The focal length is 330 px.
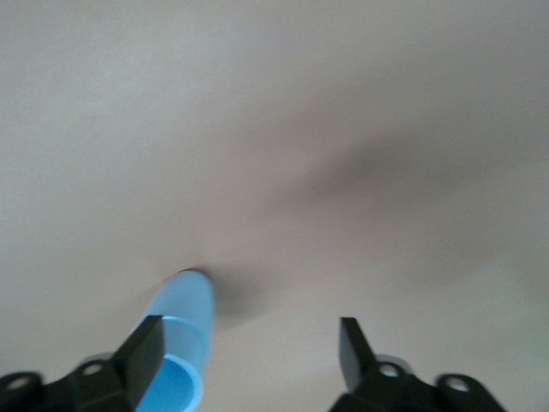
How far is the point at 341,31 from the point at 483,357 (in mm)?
497

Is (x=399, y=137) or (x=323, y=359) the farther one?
(x=323, y=359)

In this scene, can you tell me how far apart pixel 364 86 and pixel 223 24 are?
154 millimetres

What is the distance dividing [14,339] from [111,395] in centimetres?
47.5

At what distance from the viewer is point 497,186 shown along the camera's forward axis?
0.392 metres

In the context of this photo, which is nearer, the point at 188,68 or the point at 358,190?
the point at 188,68

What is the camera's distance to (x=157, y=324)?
5.65 inches

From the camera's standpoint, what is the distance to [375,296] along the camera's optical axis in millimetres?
441

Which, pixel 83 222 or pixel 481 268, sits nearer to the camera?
pixel 83 222

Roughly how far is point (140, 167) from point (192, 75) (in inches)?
4.54

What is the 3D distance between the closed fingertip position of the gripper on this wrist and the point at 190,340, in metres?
0.147

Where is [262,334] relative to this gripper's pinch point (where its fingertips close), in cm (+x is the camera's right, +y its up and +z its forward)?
(-0.9, -11.4, 29.0)

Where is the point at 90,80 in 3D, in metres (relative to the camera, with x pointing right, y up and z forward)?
(-0.187, 0.127, 0.330)

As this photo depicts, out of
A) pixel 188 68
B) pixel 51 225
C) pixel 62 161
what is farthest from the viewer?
pixel 51 225

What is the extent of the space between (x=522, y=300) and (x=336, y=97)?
1.270 feet

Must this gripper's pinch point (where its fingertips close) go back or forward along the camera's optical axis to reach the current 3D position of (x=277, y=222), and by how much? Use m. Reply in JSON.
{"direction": "forward", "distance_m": 0.231}

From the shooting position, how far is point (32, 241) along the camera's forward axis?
0.389 m

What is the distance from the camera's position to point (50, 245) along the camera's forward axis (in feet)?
1.286

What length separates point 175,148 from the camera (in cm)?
35.8

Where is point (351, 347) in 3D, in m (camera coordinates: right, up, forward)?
(0.028, -0.053, 0.125)

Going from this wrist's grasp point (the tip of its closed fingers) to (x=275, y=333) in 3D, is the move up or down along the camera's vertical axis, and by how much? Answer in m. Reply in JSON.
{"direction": "down", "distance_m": 0.113}

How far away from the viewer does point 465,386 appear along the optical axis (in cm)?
9.6

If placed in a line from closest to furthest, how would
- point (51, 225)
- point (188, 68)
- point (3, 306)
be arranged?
point (188, 68), point (51, 225), point (3, 306)

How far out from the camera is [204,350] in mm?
297

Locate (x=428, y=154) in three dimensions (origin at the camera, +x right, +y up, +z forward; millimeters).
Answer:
(172, 59, 374)

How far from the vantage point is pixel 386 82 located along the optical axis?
344 millimetres

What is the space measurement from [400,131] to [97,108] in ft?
1.056
